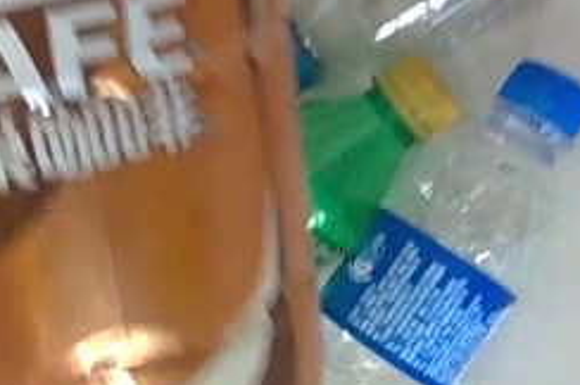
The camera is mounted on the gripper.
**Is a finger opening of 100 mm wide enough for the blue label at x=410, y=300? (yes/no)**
Yes.

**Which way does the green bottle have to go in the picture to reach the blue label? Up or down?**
Down.

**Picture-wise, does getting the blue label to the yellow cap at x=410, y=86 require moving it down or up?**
Up.

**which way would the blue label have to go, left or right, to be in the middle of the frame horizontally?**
Left.

